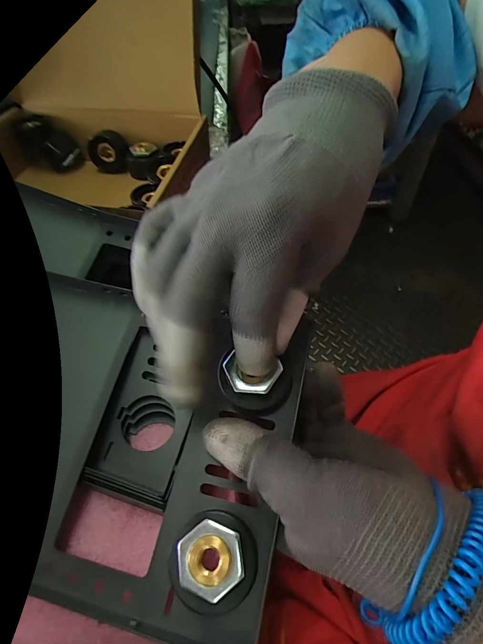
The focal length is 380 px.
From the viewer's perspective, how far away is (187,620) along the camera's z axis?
0.523ft

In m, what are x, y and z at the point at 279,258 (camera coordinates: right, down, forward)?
(0.014, -0.024, 0.140)

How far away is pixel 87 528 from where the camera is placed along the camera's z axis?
0.197 m

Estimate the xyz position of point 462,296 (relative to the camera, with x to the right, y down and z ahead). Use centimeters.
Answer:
(78.4, -9.2, 133.4)

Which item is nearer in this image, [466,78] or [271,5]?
[466,78]

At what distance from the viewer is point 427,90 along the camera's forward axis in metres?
0.223

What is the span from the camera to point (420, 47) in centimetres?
20.5

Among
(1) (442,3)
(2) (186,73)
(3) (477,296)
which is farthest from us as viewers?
(3) (477,296)

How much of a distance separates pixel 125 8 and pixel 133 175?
138 mm

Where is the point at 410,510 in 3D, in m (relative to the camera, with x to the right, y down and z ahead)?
(0.060, 0.067, 0.133)

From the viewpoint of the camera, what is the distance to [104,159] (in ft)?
1.339

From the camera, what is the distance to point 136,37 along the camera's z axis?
0.344 metres

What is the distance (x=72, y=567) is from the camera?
0.174 meters

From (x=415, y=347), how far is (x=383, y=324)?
0.121 meters

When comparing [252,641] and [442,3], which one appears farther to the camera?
[442,3]

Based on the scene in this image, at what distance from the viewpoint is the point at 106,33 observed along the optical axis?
0.343m

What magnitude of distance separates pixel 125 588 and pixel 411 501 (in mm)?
128

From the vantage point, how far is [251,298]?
14.6 cm

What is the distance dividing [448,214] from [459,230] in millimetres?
79

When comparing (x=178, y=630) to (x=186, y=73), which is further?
(x=186, y=73)

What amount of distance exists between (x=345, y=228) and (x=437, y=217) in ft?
4.965

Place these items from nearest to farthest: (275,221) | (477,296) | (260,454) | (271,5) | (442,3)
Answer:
1. (275,221)
2. (260,454)
3. (442,3)
4. (271,5)
5. (477,296)

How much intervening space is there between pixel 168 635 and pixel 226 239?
16.5 centimetres
